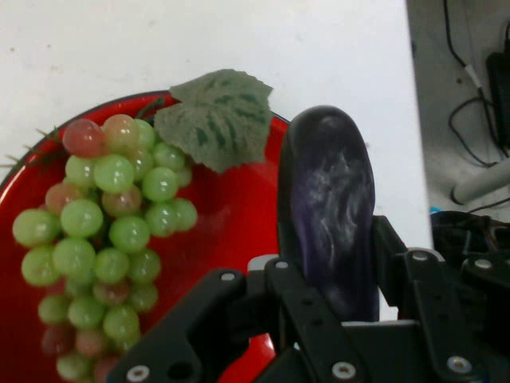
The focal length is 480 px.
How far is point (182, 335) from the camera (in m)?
0.120
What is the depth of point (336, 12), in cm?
38.3
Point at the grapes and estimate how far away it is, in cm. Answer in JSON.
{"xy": [128, 234], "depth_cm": 25.8}
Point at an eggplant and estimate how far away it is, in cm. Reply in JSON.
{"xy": [331, 207], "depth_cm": 18.6}
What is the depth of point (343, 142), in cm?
19.2
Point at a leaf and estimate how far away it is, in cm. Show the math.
Pixel: (212, 116)
Edge pixels: (169, 91), (266, 140)
Size in the image = sqrt((266 - 169)^2 + (140 - 91)^2) = 109 px
Real size: about 6.9 cm
Distance from the camera = focal length * real size / size in the image = 480 * 6.9 / 109 = 30.4 cm
